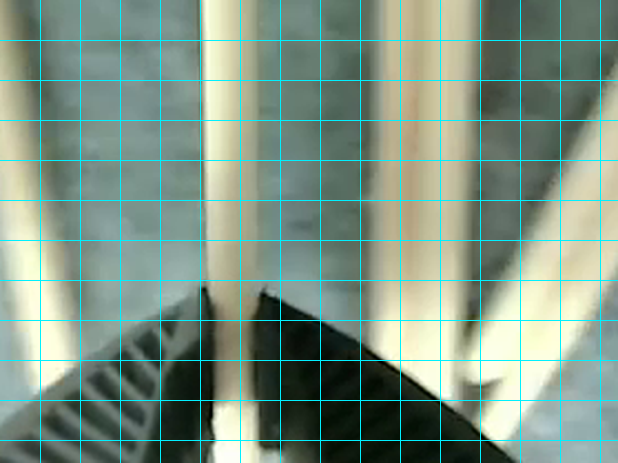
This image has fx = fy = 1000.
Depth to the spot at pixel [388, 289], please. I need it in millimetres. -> ~139 mm
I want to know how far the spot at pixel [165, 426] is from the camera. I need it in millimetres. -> ~107 mm
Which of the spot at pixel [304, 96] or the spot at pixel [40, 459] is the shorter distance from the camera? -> the spot at pixel [40, 459]
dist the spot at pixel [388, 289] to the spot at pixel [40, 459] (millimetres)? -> ~56 mm
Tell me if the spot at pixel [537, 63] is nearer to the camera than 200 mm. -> yes
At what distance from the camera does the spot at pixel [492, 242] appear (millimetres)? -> ~134 mm
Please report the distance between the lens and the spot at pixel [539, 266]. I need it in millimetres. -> ~133 mm
